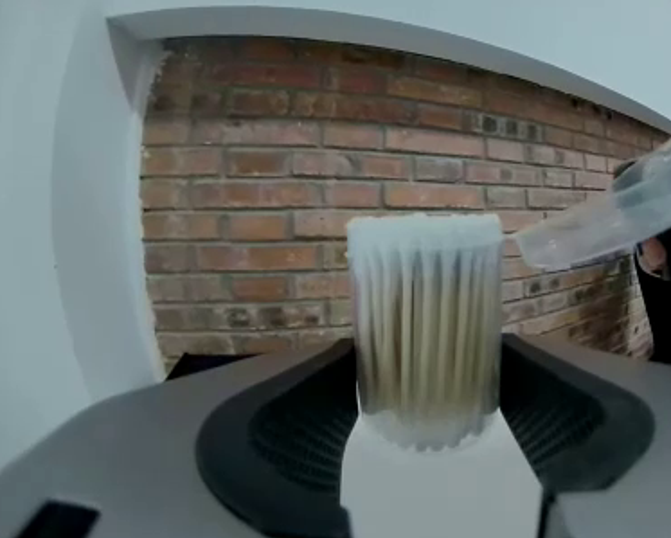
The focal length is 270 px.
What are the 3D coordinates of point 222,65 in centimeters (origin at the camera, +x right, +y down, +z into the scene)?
(-24.3, -36.5, 43.7)

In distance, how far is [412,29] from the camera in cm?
31.5

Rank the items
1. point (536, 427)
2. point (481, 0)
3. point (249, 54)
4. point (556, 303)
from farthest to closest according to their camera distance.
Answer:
point (556, 303) → point (249, 54) → point (481, 0) → point (536, 427)

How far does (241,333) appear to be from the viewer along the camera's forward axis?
55.8cm

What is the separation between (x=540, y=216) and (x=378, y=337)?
2.232 feet

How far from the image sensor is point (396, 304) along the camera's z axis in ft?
0.248

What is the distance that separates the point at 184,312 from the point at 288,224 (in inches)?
10.63

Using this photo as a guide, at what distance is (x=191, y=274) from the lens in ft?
1.728

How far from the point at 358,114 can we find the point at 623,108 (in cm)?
78.0

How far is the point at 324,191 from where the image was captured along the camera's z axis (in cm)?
50.4

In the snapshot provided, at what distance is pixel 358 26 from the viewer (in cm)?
32.7

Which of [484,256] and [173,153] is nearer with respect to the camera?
[484,256]

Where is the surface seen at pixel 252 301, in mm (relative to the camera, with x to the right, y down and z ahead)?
(-157, 63, 544)

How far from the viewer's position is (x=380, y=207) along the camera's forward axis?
516mm

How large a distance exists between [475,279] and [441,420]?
4.7cm

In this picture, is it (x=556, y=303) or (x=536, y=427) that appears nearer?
(x=536, y=427)

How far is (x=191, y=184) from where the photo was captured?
489 mm
